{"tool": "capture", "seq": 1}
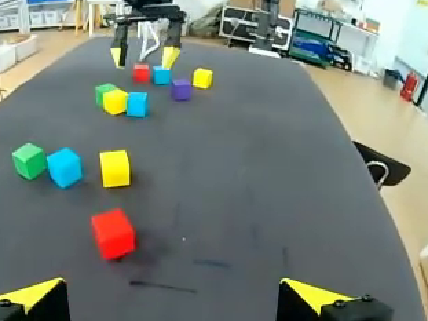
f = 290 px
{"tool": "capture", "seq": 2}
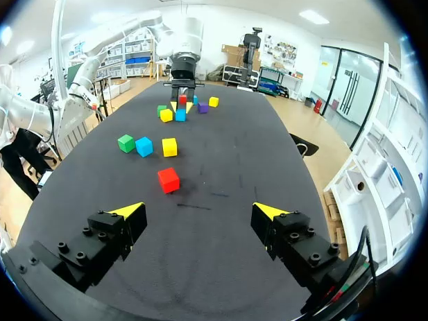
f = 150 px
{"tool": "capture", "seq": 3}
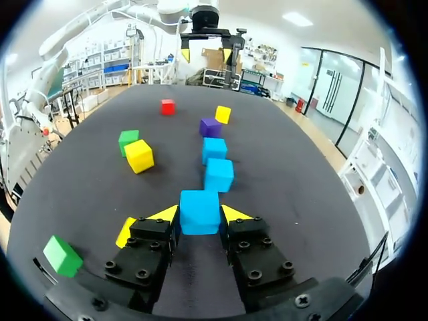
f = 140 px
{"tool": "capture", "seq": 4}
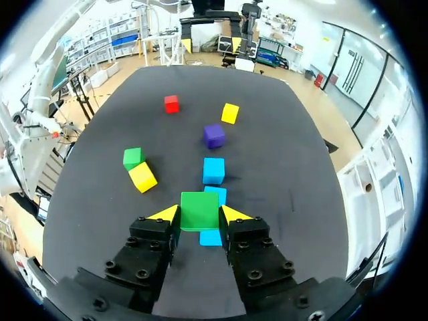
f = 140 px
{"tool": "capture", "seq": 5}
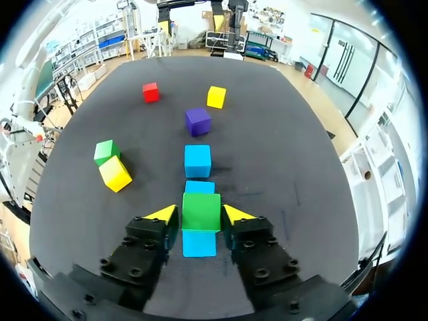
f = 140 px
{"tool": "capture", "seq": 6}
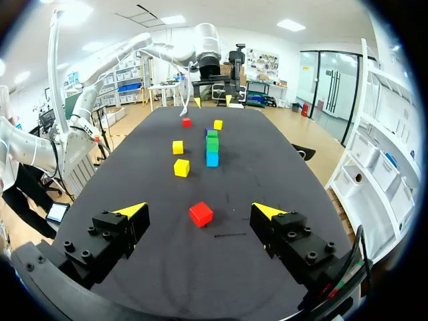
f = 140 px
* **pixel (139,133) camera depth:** 550 mm
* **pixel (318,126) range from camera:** 3031 mm
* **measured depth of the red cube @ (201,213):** 227 mm
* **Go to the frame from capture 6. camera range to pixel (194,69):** 469 mm
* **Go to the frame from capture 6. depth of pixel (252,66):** 3737 mm
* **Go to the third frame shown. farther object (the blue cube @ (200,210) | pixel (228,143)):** pixel (228,143)
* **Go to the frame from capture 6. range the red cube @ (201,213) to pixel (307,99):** 5241 mm
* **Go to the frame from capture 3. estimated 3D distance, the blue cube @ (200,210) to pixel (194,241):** 50 mm
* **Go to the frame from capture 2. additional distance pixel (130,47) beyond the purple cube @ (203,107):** 2504 mm
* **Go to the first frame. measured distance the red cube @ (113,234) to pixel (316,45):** 4334 mm
